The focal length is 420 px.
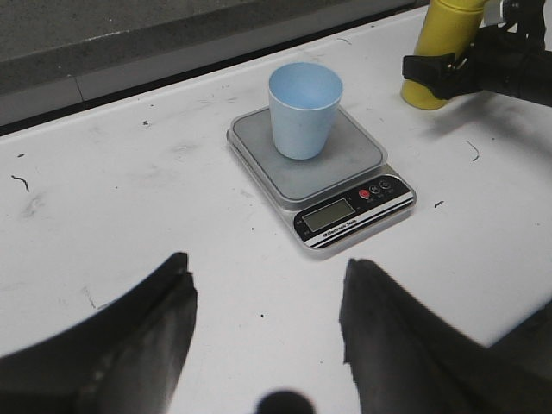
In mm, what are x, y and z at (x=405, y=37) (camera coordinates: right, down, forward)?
(216, -252, 713)

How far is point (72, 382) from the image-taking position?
6.1 cm

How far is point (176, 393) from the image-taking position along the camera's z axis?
1.127 ft

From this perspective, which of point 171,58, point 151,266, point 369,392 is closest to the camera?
point 369,392

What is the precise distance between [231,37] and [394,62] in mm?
256

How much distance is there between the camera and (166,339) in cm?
9.4

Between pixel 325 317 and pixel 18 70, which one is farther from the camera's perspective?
pixel 18 70

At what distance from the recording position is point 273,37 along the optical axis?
651 mm

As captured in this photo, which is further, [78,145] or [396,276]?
[78,145]

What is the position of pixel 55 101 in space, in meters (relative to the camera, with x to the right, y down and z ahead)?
(-0.280, -0.109, 0.540)

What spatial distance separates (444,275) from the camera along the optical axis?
0.42 meters

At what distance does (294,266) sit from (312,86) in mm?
190

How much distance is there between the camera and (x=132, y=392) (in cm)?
7.5

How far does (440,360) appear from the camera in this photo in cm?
7.2

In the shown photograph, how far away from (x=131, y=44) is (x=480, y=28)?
42.2cm

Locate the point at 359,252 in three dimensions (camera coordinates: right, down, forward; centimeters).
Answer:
(8.6, 6.7, 43.9)

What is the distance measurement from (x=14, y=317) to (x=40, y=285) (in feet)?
0.11

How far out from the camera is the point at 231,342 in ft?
1.23

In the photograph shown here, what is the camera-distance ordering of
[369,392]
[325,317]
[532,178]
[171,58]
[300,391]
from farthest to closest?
[171,58]
[532,178]
[325,317]
[300,391]
[369,392]

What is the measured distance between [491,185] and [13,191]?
54.7cm

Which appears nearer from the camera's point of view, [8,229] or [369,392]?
[369,392]

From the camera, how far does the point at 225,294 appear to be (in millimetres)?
403

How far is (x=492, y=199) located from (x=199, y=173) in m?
0.34
